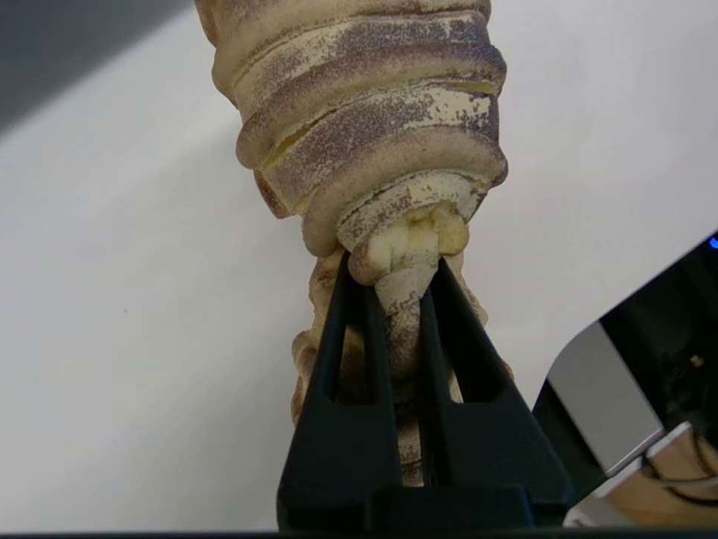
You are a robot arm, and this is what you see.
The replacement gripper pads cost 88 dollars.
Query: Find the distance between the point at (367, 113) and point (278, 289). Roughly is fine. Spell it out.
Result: Thirteen centimetres
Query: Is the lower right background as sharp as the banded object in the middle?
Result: No, the lower right background looks blurrier than the banded object.
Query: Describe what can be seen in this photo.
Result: A black two-fingered gripper reaches in from the bottom edge around a beige and purplish-brown object with thick, ridged bands. Behind it is a plain, pale surface, with a dark area in the top left corner. At the lower right there are black and grey items, a small blue spot and something tan with a dark cable-like line.
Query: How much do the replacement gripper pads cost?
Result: The replacement gripper pads cost 88 dollars.
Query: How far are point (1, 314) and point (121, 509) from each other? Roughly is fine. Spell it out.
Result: Ten centimetres
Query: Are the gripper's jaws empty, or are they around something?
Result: Around something
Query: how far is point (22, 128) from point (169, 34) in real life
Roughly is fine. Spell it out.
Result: Seven centimetres
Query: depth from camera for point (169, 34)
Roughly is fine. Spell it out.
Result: Twenty centimetres
